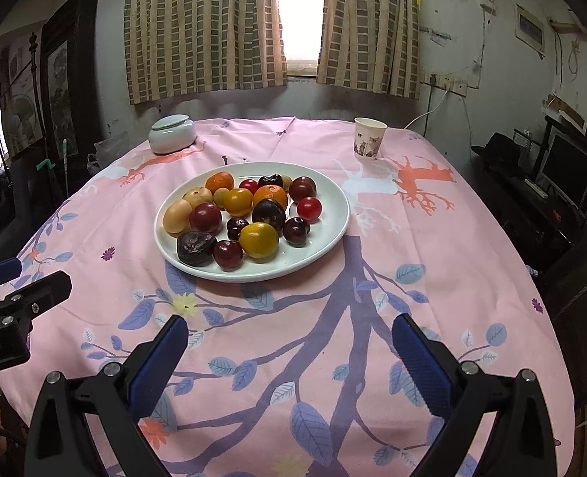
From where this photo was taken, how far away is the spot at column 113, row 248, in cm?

29.1 cm

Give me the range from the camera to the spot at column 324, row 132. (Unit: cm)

62.5 cm

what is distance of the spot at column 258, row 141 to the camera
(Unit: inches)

22.9 in

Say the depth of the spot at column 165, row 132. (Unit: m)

0.530 m

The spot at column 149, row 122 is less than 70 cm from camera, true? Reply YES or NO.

NO

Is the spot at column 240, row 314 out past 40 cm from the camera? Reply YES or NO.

NO

